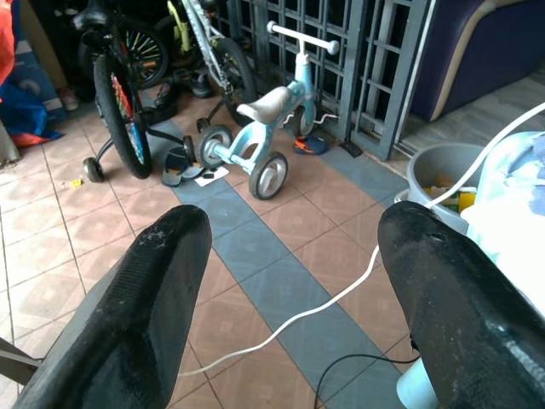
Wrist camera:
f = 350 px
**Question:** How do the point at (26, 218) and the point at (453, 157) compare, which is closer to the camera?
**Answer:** the point at (453, 157)

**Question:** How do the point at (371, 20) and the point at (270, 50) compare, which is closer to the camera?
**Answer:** the point at (371, 20)

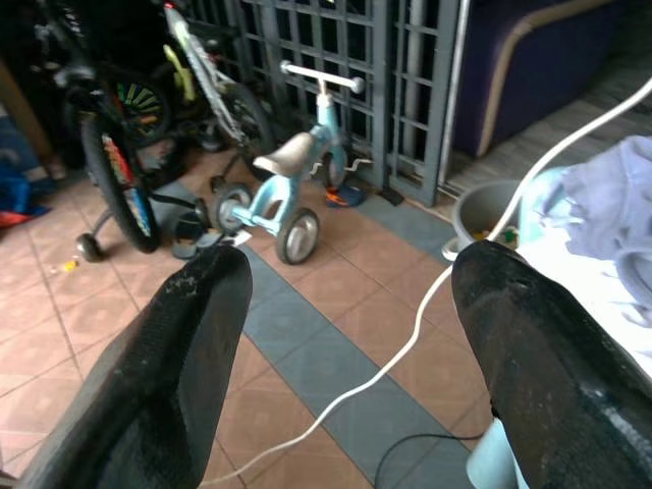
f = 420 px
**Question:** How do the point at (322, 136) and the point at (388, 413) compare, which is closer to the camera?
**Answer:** the point at (388, 413)

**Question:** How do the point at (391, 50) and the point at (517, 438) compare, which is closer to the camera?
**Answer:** the point at (517, 438)

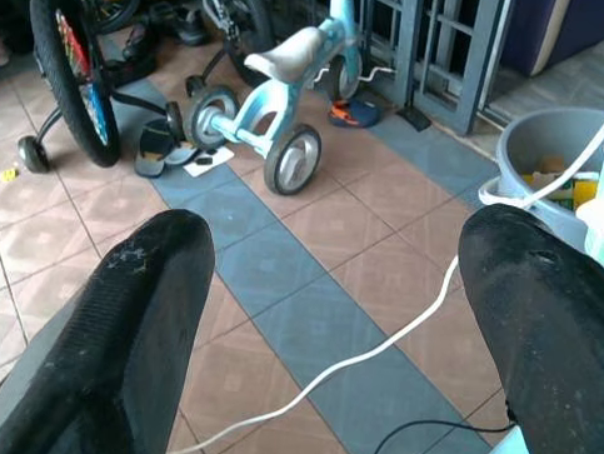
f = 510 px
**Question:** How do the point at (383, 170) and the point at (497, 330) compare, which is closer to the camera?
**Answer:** the point at (497, 330)

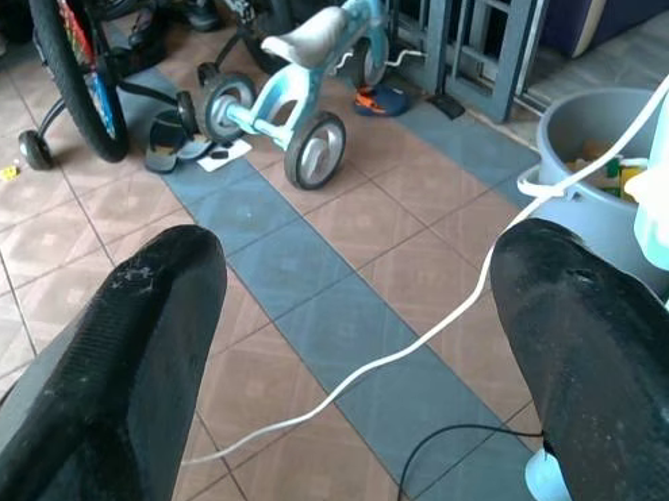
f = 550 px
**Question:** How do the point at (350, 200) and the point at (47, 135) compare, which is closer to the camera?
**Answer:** the point at (350, 200)

